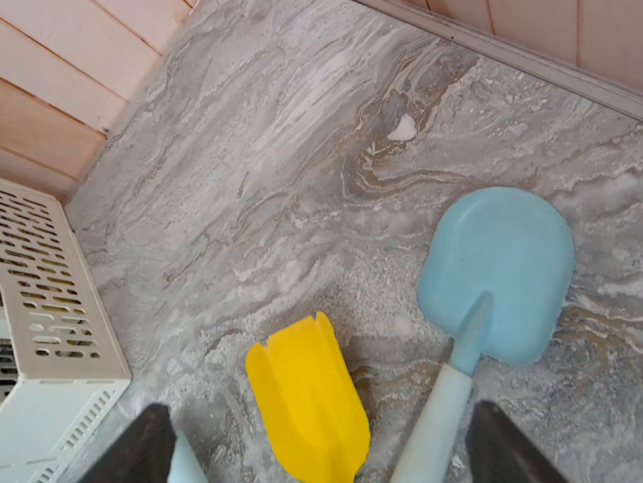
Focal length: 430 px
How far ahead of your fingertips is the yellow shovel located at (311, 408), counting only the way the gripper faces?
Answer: 12.3 centimeters or so.
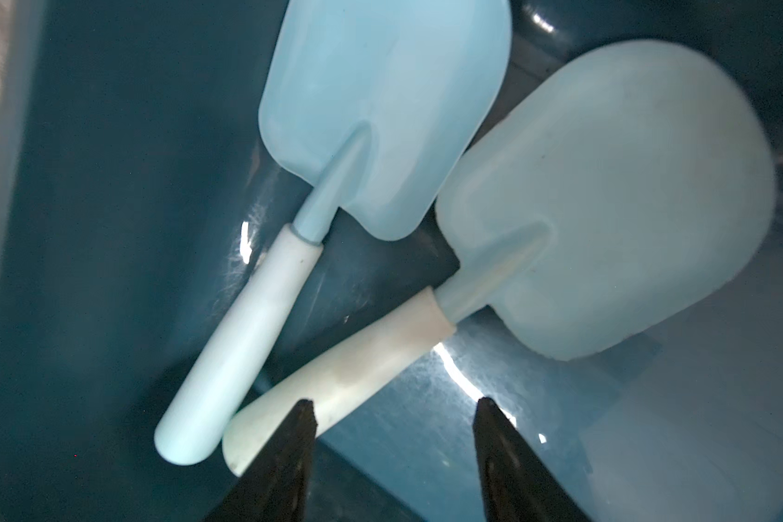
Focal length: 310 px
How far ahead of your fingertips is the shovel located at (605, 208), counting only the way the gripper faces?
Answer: 2.9 centimeters or so.
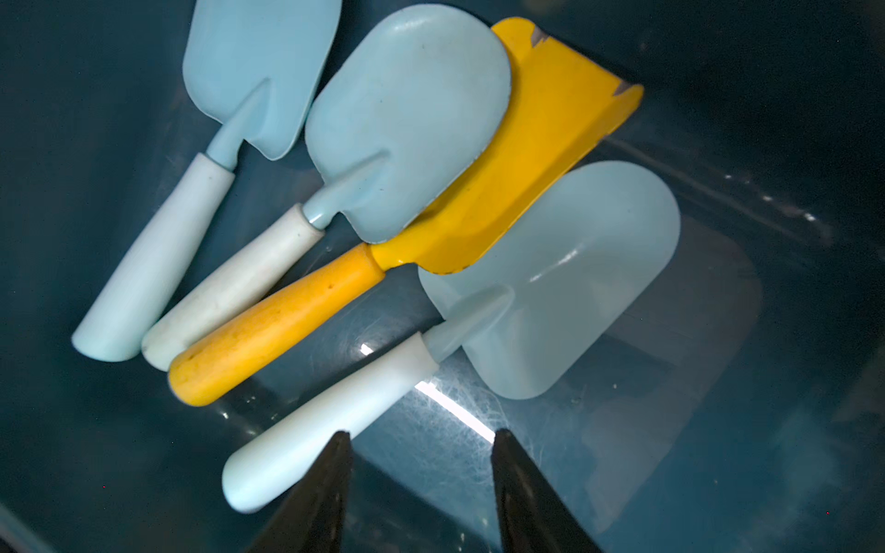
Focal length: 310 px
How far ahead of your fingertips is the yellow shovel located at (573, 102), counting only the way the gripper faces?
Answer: 6.5 centimeters or so.
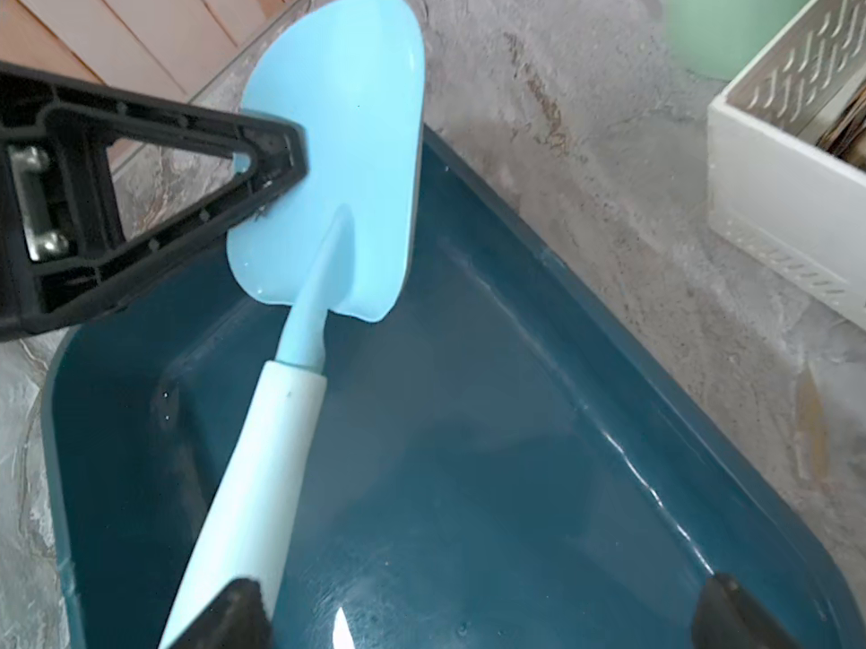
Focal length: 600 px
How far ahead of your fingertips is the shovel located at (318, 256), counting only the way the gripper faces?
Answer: 10.1 centimeters or so.
